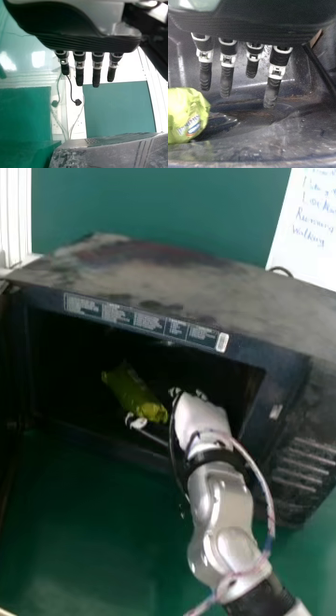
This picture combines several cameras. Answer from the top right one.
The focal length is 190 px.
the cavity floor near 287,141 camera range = 4 inches
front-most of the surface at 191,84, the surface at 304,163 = The surface at 304,163
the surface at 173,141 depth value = 5 inches
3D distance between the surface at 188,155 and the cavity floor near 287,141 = 2 inches
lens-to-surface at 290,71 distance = 14 inches
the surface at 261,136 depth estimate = 5 inches
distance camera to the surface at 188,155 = 4 inches
